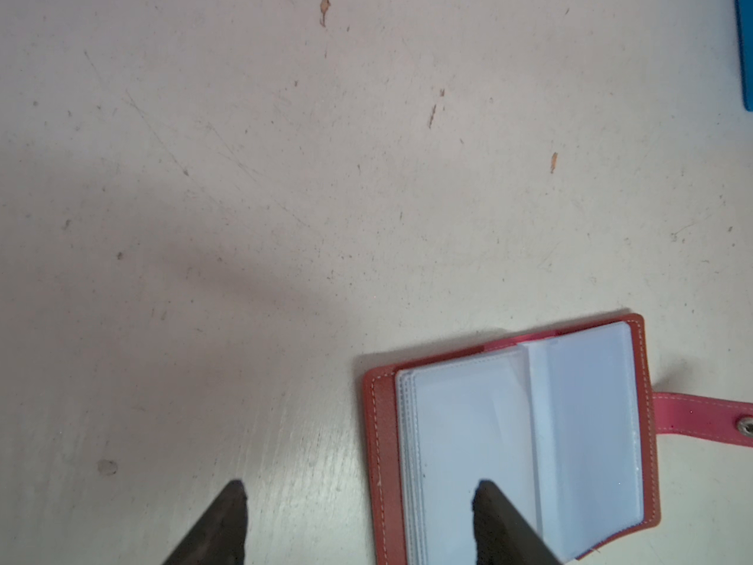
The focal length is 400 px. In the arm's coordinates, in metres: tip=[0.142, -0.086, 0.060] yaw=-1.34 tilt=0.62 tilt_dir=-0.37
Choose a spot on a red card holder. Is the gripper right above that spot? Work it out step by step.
Red card holder: at (725, 421)
Where the gripper would land: (300, 437)
Offset right in the image ≈ 0.200 m
Offset up in the image ≈ -0.010 m (measured in the arm's xy plane; from this camera angle, the point appears above the landing spot)
Image right, in the arm's axes = (cos(yaw), sin(yaw)) = (cos(-1.34), sin(-1.34)) = (0.229, -0.973)
Image up, in the arm's axes = (-sin(yaw), cos(yaw)) = (0.973, 0.229)
Move = offset right * image right + offset up * image up = 0.200 * (0.229, -0.973) + (-0.010) * (0.973, 0.229) = (0.036, -0.197) m
Target = tip + move = (0.142, -0.086) + (0.036, -0.197) = (0.178, -0.283) m
Distance to move = sqrt(0.036^2 + (-0.197)^2) = 0.200 m
Lined up (within 0.02 m)? 0.200 >= 0.02, so no
